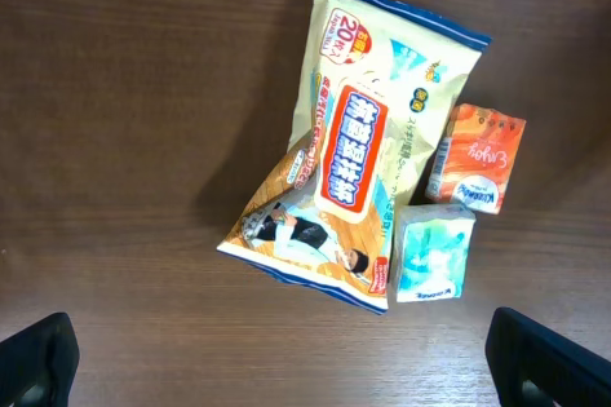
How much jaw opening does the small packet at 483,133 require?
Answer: 5.7 centimeters.
